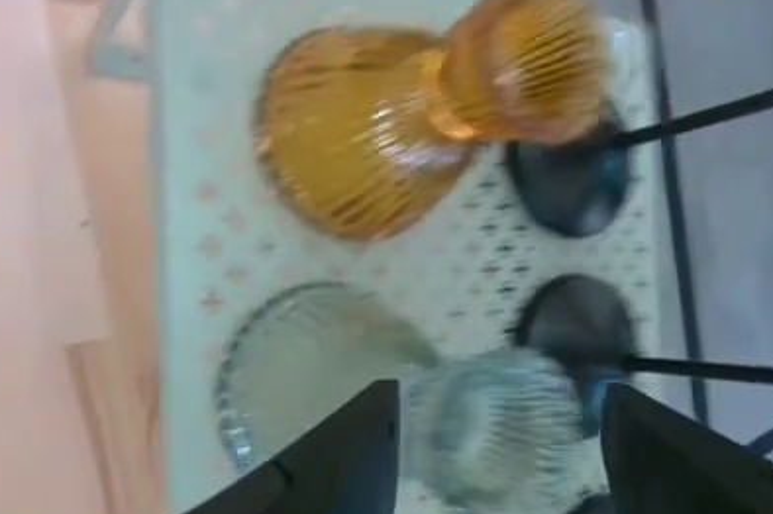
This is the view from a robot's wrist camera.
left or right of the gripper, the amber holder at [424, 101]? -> left
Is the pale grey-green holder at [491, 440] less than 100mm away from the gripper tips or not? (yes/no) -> Yes.
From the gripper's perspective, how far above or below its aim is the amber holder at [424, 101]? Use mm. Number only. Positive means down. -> -46
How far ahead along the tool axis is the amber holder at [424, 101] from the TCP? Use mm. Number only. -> 81
